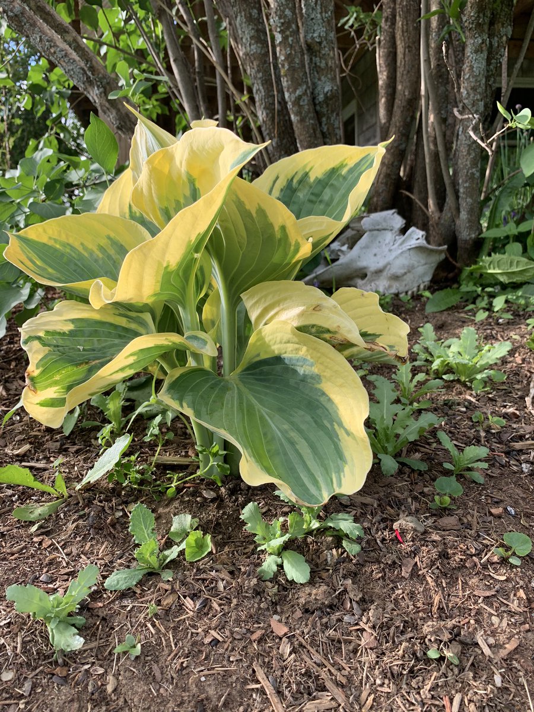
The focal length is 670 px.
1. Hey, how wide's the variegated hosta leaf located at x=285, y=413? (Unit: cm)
That'd be about 21.1 centimeters.
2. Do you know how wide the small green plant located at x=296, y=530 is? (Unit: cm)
About 11.2 centimeters.
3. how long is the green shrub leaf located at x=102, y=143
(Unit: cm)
Probably 8.3 centimeters.
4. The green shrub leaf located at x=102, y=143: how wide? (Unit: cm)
Maybe 4.0 centimeters.
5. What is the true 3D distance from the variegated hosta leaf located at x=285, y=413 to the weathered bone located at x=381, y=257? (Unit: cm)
Around 79.9 centimeters, point to point.
